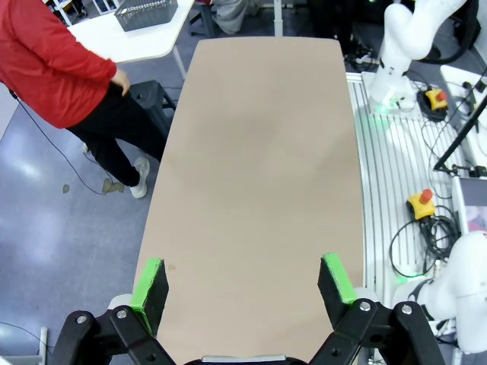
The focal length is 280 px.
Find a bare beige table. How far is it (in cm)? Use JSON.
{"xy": [258, 175], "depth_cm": 78.0}
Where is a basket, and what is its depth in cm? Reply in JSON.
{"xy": [144, 11], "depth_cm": 114.2}
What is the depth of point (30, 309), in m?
1.528
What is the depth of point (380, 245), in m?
0.789
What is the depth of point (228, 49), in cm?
103.7
